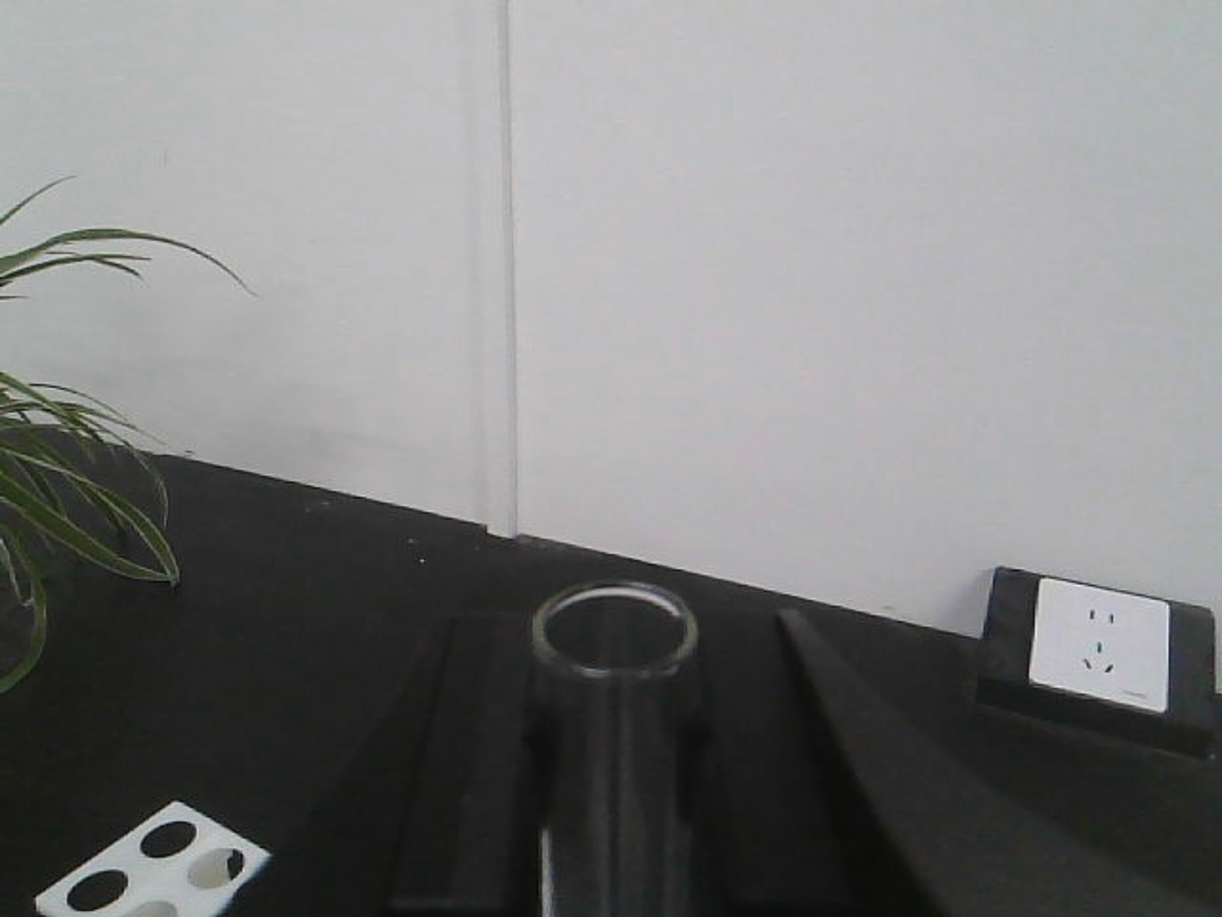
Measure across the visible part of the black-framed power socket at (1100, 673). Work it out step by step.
True size ~ 10.2 cm
Opposite edges: (1089, 728), (1118, 591)
Size in the image = sqrt((1118 - 1089)**2 + (728 - 591)**2) = 140 px
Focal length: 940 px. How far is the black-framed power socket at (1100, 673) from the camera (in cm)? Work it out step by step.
Distance from the camera = focal length * true size / size in the image = 940 * 10.2 / 140 = 68.5 cm
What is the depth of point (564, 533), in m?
0.89
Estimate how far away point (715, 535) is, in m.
0.83
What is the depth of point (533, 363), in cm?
84.3
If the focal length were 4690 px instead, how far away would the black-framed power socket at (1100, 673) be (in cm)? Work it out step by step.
Distance from the camera = focal length * true size / size in the image = 4690 * 10.2 / 140 = 341.7 cm
